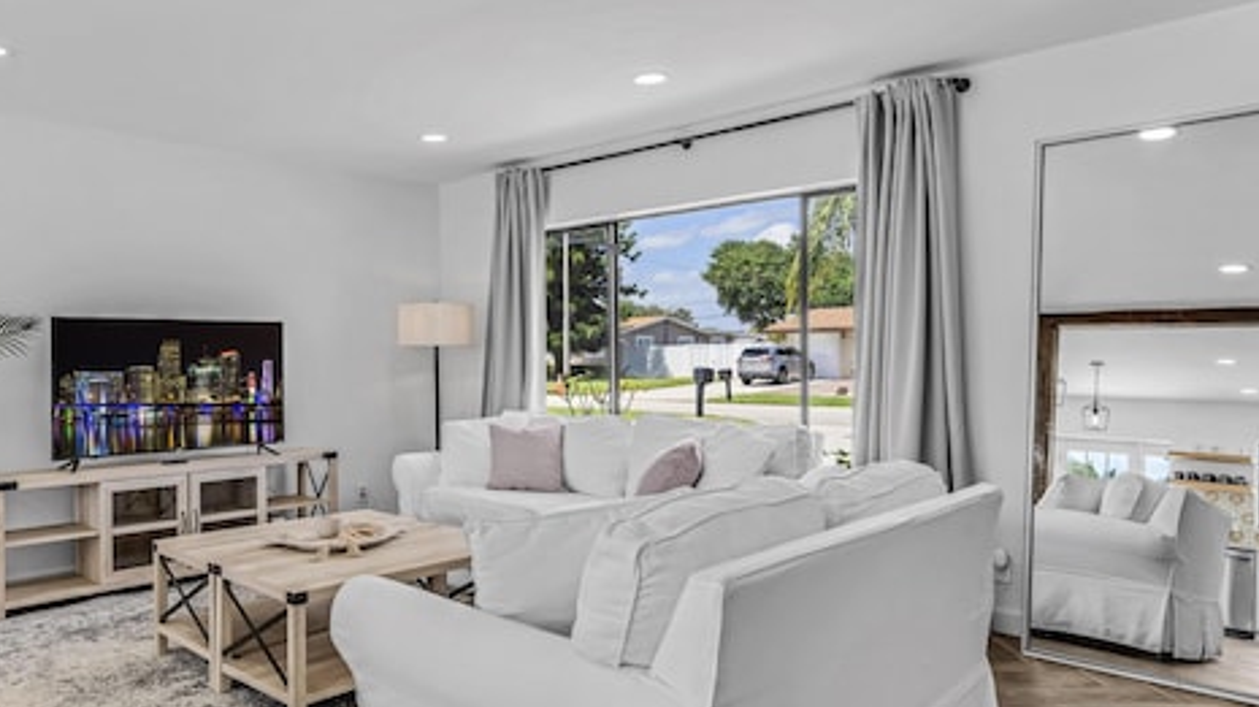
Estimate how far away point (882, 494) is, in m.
2.342
